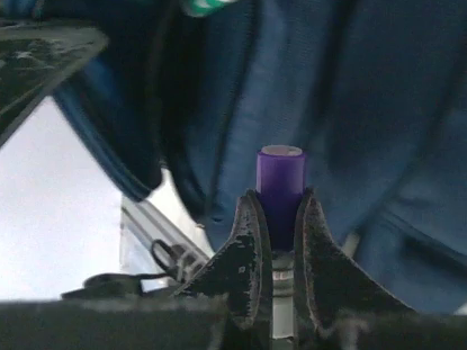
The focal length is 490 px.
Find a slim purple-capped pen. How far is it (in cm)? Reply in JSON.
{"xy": [280, 175], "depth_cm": 12.8}
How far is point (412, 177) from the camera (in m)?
0.214
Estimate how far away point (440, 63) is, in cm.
19.4
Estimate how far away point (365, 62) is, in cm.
20.7
